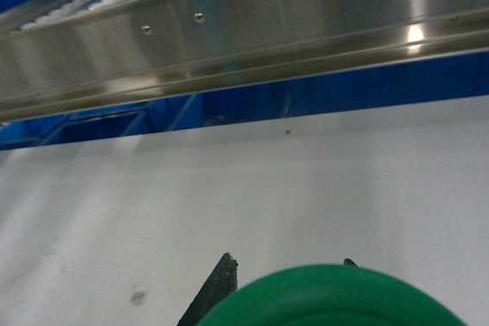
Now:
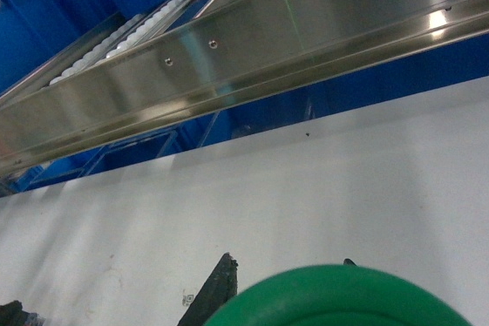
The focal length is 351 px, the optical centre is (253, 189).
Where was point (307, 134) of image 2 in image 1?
[287, 132]
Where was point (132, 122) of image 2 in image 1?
[97, 93]
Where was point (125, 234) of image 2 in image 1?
[75, 216]
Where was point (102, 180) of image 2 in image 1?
[55, 154]
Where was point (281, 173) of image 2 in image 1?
[255, 169]
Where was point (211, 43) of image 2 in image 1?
[197, 15]
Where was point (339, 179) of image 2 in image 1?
[316, 184]
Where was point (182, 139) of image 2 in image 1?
[151, 120]
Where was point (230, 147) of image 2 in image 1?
[202, 135]
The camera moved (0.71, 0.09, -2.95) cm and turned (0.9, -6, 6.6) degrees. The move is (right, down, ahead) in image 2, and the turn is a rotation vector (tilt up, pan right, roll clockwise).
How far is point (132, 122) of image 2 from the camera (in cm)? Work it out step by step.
Same point in image 1: (97, 93)
Lens distortion: small
Without the rotation = (97, 93) rotated by (-0.9, 6, -6.6) degrees = (131, 118)
Shift in y = 118 - 122 = -4 px, too small to triangulate
Estimated depth ≈ 45.1 cm
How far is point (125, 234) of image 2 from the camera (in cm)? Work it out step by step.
Same point in image 1: (75, 216)
Lens distortion: small
Without the rotation = (75, 216) rotated by (-0.9, 6, -6.6) degrees = (123, 238)
Shift in y = 238 - 234 = 4 px, too small to triangulate
Estimated depth ≈ 48.2 cm
